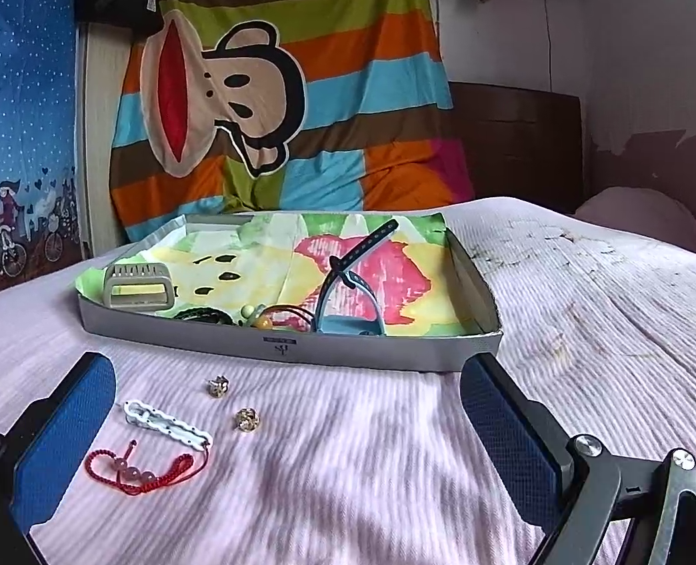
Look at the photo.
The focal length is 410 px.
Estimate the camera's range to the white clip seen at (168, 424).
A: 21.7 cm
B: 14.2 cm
A: 21.7 cm
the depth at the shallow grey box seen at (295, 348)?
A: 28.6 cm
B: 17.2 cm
A: 28.6 cm
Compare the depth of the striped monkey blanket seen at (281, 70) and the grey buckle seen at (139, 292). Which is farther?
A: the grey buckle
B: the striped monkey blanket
B: the striped monkey blanket
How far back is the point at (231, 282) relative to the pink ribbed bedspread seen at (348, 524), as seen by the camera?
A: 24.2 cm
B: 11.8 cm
A: 24.2 cm
